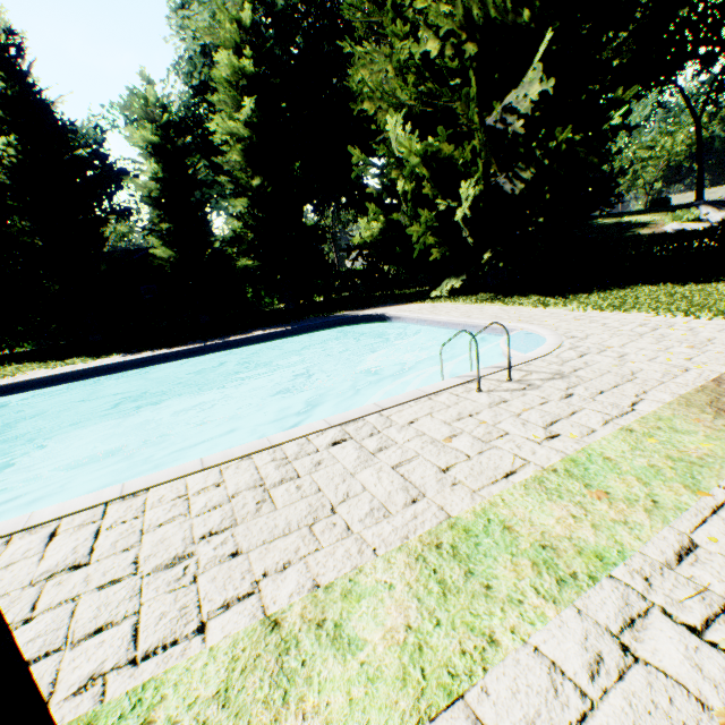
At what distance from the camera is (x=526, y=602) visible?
223 centimetres

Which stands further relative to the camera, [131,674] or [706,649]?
[131,674]

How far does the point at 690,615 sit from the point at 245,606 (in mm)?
2671

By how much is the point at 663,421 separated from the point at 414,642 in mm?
3803

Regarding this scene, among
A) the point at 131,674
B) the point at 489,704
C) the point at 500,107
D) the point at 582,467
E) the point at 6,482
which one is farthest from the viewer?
the point at 500,107

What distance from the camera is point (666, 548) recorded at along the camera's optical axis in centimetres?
247

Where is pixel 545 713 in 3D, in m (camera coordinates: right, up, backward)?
(0.85, -1.64, -1.69)

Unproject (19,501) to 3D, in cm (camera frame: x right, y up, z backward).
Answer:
(-888, -360, -940)

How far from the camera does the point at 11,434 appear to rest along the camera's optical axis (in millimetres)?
11250

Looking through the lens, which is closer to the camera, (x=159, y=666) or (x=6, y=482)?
(x=159, y=666)

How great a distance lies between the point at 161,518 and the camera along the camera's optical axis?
139 inches

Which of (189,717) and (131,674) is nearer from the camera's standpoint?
(189,717)

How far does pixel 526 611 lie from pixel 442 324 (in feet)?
36.0

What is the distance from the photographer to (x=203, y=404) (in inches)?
541

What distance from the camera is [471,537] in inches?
110

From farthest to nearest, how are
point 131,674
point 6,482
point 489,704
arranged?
1. point 6,482
2. point 131,674
3. point 489,704

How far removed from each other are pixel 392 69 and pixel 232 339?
14821mm

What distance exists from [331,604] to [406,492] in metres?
1.27

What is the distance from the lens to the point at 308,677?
1.97 meters

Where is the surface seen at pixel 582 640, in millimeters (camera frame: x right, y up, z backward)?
(1201, -1516, -1976)

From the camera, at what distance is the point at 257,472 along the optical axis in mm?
4113

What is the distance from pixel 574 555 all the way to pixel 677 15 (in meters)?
43.5

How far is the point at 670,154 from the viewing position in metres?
70.1
